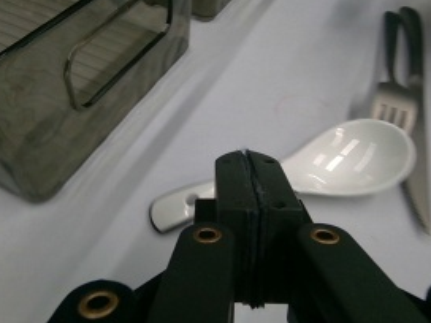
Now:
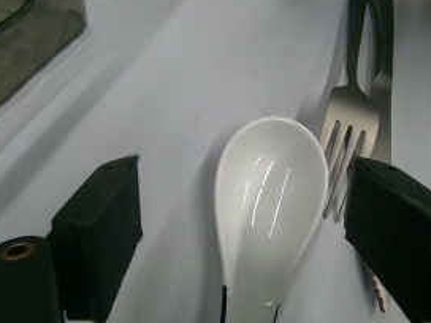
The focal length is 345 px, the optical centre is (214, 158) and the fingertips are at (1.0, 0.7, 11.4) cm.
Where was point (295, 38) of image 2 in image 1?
[343, 51]
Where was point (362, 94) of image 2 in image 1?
[401, 87]
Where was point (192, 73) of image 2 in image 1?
[268, 78]
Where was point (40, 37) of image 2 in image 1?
[166, 53]
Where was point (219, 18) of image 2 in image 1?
[283, 38]
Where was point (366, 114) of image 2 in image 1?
[406, 100]
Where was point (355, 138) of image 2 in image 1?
[399, 116]
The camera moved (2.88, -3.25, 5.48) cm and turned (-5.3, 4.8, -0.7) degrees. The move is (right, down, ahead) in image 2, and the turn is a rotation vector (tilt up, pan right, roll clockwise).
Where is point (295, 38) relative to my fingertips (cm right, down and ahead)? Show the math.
Same point in image 1: (343, 51)
Lens distortion: small
Without the rotation = (343, 51) rotated by (5.3, -4.8, 0.7) degrees = (316, 20)
Shift in x = 316 - 295 = 21 px
Pixels from centre = 316 - 214 = 102 px
Depth = (focal length * move right - pixels from centre * move ahead) / shift = (345 * 2.88 - 102 * 5.48) / 21 = (993.6 - 558.96) / 21 = 434.64 / 21 = 20.7 cm
Right of the camera = (x - centre x) * depth / focal length = (295 - 214) * 20.7 / 345 = 4.9 cm
Down from the camera = (y - centre y) * depth / focal length = (38 - 158) * 20.7 / 345 = -7.2 cm
Offset = (right, down, depth) - fingertips = (4.9, -7.2, 20.7) - (1.0, 0.7, 11.4) = (3.9, -7.9, 9.3) cm
Would the fingertips close on that exact spot? no
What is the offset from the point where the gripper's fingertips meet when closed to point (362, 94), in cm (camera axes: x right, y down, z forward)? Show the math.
Same point in image 1: (401, 87)
Lens distortion: small
Without the rotation = (401, 87) rotated by (5.3, -4.8, 0.7) degrees = (370, 59)
Shift in y = 59 - 94 = -35 px
Pixels from centre = 59 - 158 = -99 px
Depth = (focal length * move down - pixels from centre * move ahead) / shift = (345 * (-3.25) - (-99) * 5.48) / (-35) = (-1121.25 - (-542.52)) / (-35) = -578.73 / (-35) = 16.5 cm
Right of the camera = (x - centre x) * depth / focal length = (362 - 214) * 16.5 / 345 = 7.1 cm
Down from the camera = (y - centre y) * depth / focal length = (94 - 158) * 16.5 / 345 = -3.1 cm
Offset = (right, down, depth) - fingertips = (7.1, -3.1, 16.5) - (1.0, 0.7, 11.4) = (6.1, -3.8, 5.1) cm
Would the fingertips close on that exact spot? no
